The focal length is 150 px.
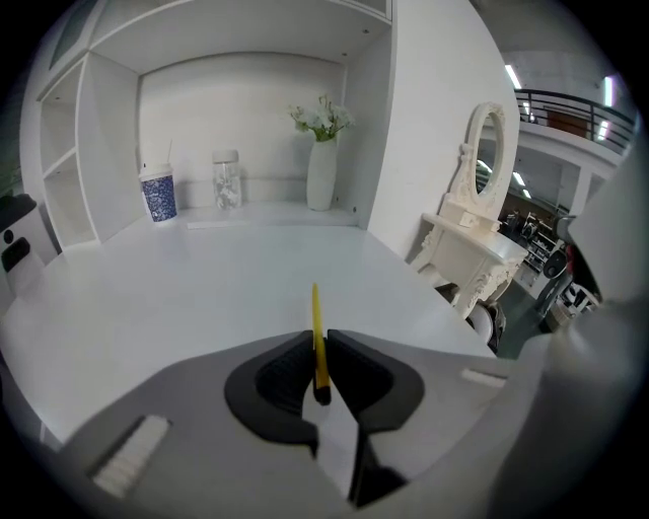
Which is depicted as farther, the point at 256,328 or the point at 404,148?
the point at 404,148

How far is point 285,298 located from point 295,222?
8.46 inches

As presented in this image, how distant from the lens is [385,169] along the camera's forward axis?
0.534 m

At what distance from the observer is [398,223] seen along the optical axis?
2.297 feet

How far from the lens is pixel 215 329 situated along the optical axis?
0.376 feet

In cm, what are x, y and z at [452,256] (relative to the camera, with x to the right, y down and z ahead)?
(62.7, 0.4, 58.5)

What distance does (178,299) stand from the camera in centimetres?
13.1

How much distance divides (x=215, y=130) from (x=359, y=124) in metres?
0.418

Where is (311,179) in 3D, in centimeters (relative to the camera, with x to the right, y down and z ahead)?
(-2.0, -19.9, 37.5)

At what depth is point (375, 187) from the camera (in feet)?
1.017

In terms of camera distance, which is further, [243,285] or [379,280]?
[379,280]

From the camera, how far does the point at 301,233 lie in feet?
0.998

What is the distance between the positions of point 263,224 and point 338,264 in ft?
0.638

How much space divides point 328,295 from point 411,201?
716mm

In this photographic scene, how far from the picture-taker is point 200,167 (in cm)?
37.2

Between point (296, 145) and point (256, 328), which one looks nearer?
point (256, 328)

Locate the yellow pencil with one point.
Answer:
(316, 319)

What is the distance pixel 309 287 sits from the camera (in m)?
0.178
